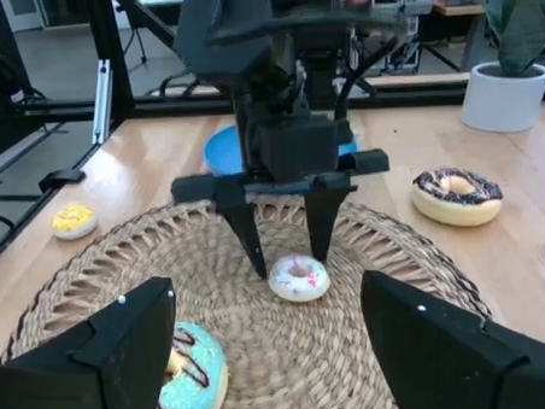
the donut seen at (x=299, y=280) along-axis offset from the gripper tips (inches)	7
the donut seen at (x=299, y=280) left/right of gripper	right
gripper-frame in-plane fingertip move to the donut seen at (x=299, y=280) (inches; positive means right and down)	(2, 4)
